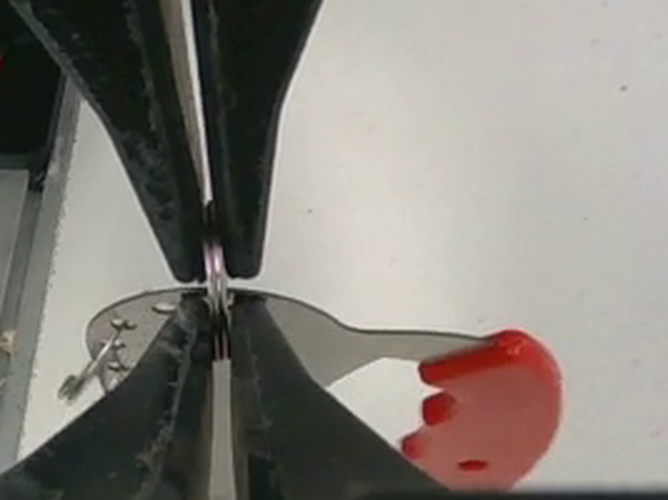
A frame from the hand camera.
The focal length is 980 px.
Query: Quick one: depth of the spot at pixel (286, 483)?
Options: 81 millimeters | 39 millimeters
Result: 81 millimeters
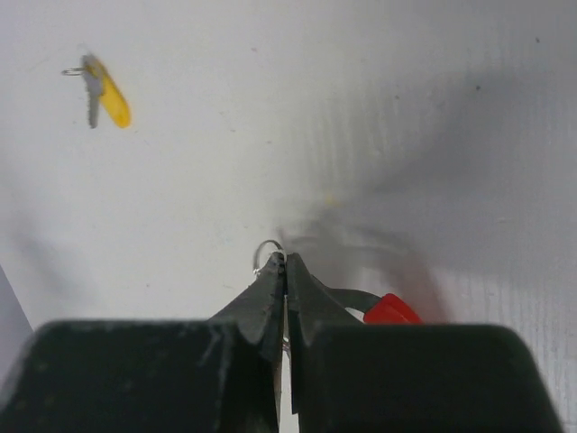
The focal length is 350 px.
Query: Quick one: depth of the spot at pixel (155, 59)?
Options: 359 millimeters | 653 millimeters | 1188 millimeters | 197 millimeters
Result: 197 millimeters
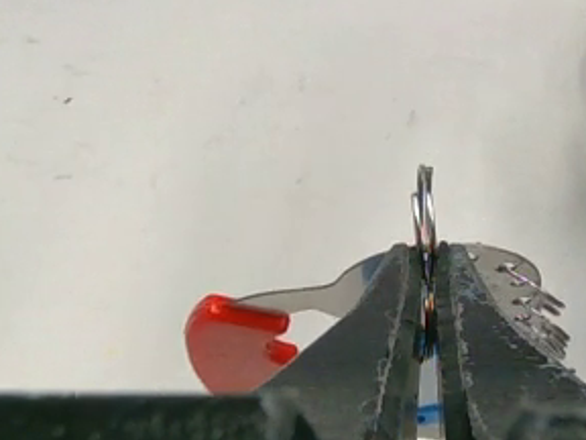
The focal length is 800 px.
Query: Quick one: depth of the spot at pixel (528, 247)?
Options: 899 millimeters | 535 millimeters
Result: 535 millimeters
